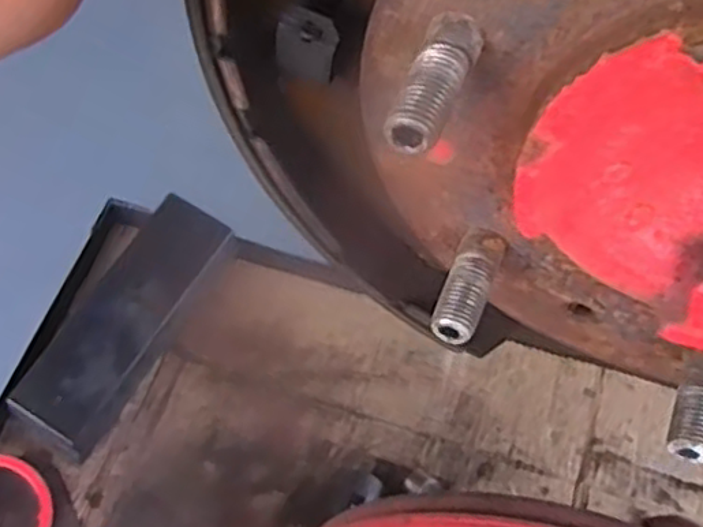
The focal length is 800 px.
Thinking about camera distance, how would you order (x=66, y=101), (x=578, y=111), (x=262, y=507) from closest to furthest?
(x=578, y=111), (x=262, y=507), (x=66, y=101)

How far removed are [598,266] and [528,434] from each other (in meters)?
0.632

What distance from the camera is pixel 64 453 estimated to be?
0.758 m

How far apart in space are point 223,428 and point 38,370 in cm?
18.8

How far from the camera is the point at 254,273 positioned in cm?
87.5

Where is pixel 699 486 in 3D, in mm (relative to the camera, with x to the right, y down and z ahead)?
(325, 212, 796)

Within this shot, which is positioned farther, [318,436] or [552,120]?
[318,436]

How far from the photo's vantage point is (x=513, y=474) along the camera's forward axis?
0.794 metres

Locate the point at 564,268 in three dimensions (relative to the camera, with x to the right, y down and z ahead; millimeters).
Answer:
(59, 2, 234)

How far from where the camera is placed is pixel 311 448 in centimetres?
77.8

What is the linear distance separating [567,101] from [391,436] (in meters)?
0.648

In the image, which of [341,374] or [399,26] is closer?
[399,26]

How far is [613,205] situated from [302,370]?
2.113 feet

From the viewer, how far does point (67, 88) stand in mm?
1546

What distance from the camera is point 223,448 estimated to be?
0.778m

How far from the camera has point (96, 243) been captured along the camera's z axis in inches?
34.07

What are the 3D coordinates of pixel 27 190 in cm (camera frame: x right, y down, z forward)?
(-66.3, -15.0, 159.2)

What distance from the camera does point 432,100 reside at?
170mm

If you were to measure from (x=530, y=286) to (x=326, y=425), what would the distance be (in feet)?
1.881

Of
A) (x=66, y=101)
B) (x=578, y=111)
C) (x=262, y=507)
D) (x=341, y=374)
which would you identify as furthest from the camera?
(x=66, y=101)

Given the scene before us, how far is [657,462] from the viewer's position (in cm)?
80.4

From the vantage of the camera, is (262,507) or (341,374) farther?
(341,374)

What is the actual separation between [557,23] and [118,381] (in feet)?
2.138
